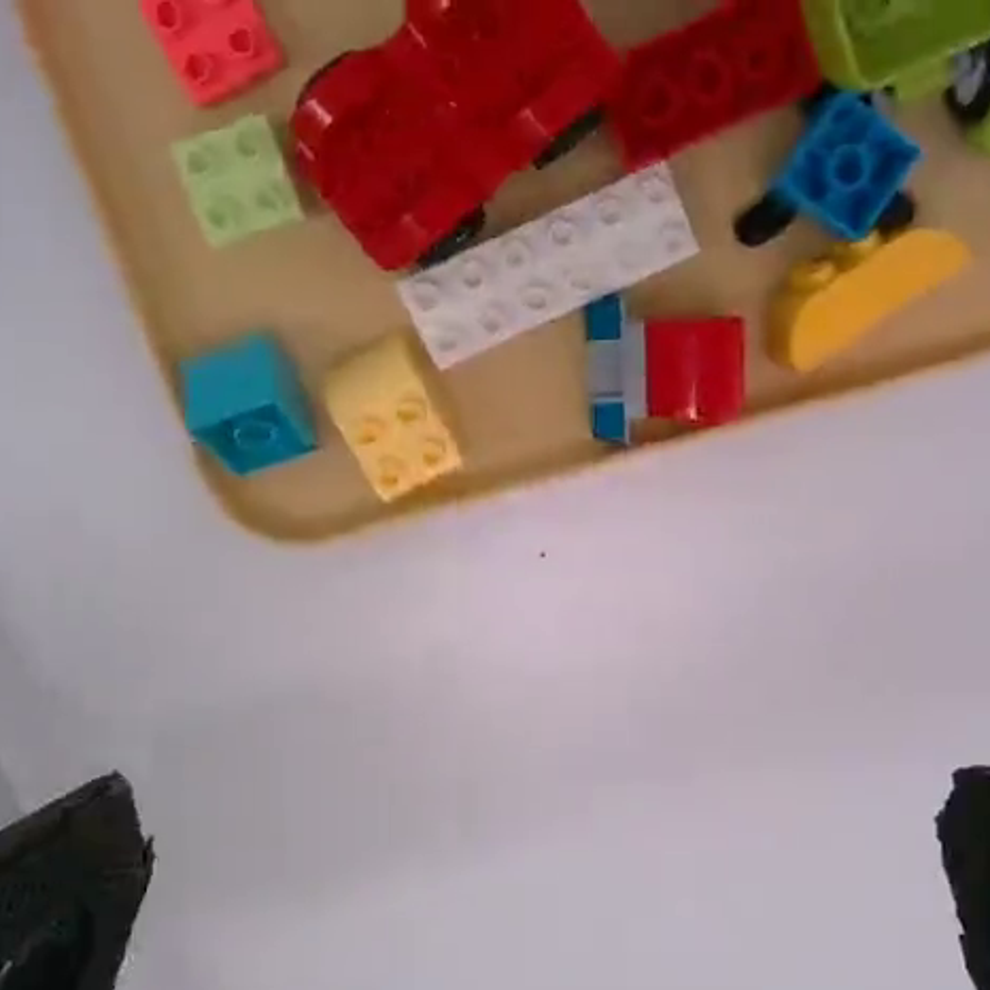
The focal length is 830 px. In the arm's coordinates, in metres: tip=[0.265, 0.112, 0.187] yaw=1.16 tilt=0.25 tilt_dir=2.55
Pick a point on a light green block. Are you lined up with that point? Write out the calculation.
Light green block: at (234, 171)
Going straight down, the gripper lands at: (518, 486)
Offset right in the image ≈ -0.089 m
Offset up in the image ≈ 0.107 m
Image right, in the arm's axes = (cos(yaw), sin(yaw)) = (cos(1.16), sin(1.16)) = (0.399, 0.917)
Image up, in the arm's axes = (-sin(yaw), cos(yaw)) = (-0.917, 0.399)
Move = offset right × image right + offset up × image up = -0.089 × (0.399, 0.917) + 0.107 × (-0.917, 0.399) = (-0.134, -0.039) m
New position = tip + move = (0.265, 0.112) + (-0.134, -0.039) = (0.131, 0.073) m
Length of the move = √((-0.134)² + (-0.039)²) = 0.140 m
Lined up (within 0.02 m)? 0.140 ≥ 0.02, so no
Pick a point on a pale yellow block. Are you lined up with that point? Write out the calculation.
Pale yellow block: at (381, 402)
Going straight down, the gripper lands at: (518, 486)
Offset right in the image ≈ -0.047 m
Offset up in the image ≈ 0.033 m
Image right, in the arm's axes = (cos(yaw), sin(yaw)) = (cos(1.16), sin(1.16)) = (0.399, 0.917)
Image up, in the arm's axes = (-sin(yaw), cos(yaw)) = (-0.917, 0.399)
Move = offset right × image right + offset up × image up = -0.047 × (0.399, 0.917) + 0.033 × (-0.917, 0.399) = (-0.049, -0.030) m
New position = tip + move = (0.265, 0.112) + (-0.049, -0.030) = (0.216, 0.082) m
Length of the move = √((-0.049)² + (-0.030)²) = 0.057 m
Lined up (within 0.02 m)? 0.057 ≥ 0.02, so no
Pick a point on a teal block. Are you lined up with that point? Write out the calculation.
Teal block: at (249, 415)
Going straight down, the gripper lands at: (518, 486)
Offset right in the image ≈ -0.091 m
Offset up in the image ≈ 0.029 m
Image right, in the arm's axes = (cos(yaw), sin(yaw)) = (cos(1.16), sin(1.16)) = (0.399, 0.917)
Image up, in the arm's axes = (-sin(yaw), cos(yaw)) = (-0.917, 0.399)
Move = offset right × image right + offset up × image up = -0.091 × (0.399, 0.917) + 0.029 × (-0.917, 0.399) = (-0.063, -0.072) m
New position = tip + move = (0.265, 0.112) + (-0.063, -0.072) = (0.202, 0.040) m
Length of the move = √((-0.063)² + (-0.072)²) = 0.096 m
Lined up (within 0.02 m)? 0.096 ≥ 0.02, so no
